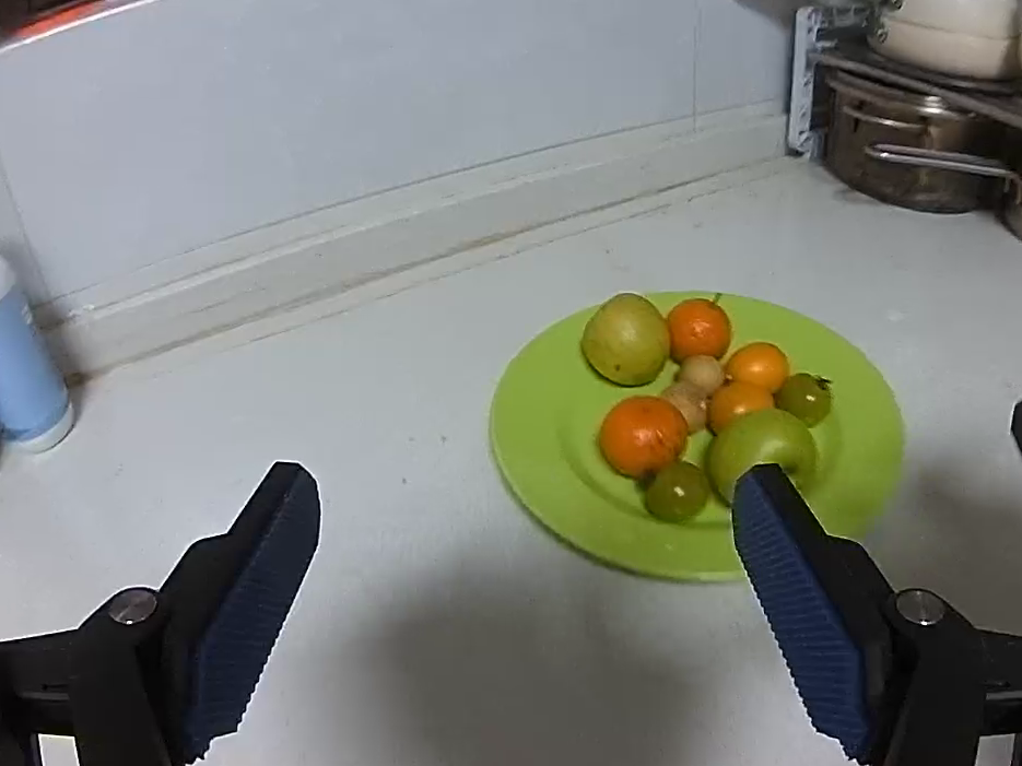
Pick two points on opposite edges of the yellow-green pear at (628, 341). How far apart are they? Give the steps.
Actual size ≈ 4.8 cm
Edges: (597, 373), (658, 312)
Size in the image = √((658 − 597)² + (373 − 312)²) = 86 px
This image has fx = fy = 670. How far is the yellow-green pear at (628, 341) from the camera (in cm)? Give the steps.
Depth = focal length × actual size / size in the image = 670 × 4.8 / 86 = 37.4 cm
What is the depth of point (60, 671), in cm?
6.0
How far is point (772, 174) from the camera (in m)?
0.649
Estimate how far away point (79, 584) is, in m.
0.270
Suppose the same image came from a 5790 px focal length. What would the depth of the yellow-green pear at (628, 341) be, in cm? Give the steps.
Depth = focal length × actual size / size in the image = 5790 × 4.8 / 86 = 323.2 cm
